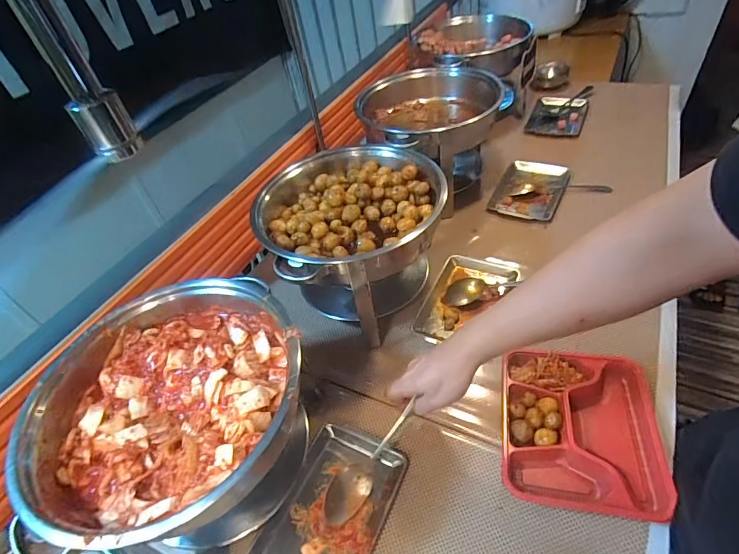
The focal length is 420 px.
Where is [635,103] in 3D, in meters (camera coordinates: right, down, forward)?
(0.760, -0.497, 1.200)

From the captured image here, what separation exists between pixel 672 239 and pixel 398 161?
1.617 feet

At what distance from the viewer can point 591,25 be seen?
1709mm

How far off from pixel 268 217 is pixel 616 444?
25.44 inches

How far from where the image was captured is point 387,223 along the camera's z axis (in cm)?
70.0

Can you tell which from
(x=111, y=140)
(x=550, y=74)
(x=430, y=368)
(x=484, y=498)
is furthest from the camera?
(x=550, y=74)

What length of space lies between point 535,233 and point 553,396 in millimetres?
372

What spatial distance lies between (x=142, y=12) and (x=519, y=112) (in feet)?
5.008

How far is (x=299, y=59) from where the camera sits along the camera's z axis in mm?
2430

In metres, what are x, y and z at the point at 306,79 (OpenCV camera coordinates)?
(-0.384, -1.205, 2.549)

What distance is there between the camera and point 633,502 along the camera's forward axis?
48.0cm

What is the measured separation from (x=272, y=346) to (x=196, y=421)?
126 mm

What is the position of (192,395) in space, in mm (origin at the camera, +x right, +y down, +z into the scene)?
(-215, 144, 508)

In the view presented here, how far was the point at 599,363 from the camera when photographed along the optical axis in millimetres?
609

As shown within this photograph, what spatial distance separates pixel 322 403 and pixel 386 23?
229.5 cm

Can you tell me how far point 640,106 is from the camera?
120.3 cm

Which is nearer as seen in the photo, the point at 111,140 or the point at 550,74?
the point at 111,140

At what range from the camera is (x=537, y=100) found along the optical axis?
4.015ft

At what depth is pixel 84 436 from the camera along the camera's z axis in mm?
489

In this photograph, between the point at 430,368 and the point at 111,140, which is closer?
the point at 111,140

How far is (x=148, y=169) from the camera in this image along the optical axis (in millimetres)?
1910

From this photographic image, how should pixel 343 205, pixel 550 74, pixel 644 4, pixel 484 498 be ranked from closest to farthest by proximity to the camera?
pixel 484 498 < pixel 343 205 < pixel 550 74 < pixel 644 4

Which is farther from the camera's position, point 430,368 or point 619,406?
point 619,406
